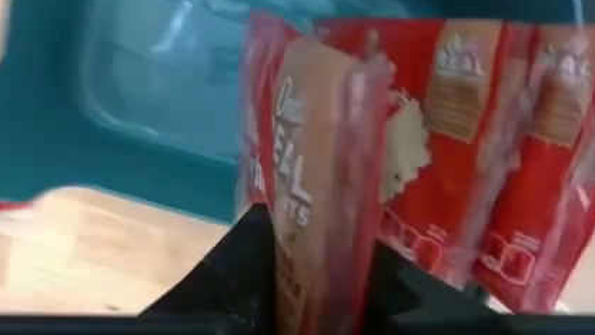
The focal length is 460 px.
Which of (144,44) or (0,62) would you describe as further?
(144,44)

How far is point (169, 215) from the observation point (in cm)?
34.8

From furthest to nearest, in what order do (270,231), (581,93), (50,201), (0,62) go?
(50,201), (0,62), (581,93), (270,231)

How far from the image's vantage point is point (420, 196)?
199 millimetres

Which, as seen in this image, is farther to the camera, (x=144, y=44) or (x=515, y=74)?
(x=144, y=44)

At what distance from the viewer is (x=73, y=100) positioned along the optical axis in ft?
1.004

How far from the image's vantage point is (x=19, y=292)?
361mm

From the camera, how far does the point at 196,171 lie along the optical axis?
0.313m

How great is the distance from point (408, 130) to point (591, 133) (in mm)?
64

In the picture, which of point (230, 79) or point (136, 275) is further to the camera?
point (136, 275)

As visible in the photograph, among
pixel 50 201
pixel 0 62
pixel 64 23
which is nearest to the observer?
pixel 0 62

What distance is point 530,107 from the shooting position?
175 mm

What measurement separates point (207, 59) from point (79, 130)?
3.98 inches

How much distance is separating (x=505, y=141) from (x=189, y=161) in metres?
0.210

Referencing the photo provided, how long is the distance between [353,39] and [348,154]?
19.5 cm

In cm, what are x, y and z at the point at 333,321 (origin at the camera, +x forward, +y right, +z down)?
(6.8, 0.5, 2.2)

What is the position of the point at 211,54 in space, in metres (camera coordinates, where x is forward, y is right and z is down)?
(0.312, -0.060, -0.078)

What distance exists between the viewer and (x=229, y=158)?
0.332 m

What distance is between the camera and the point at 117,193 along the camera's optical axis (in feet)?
0.849

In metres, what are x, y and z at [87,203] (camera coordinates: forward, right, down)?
(0.341, -0.162, 0.028)

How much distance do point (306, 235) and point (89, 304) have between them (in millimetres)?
359

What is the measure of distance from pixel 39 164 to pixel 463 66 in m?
0.222

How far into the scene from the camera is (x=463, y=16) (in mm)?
287
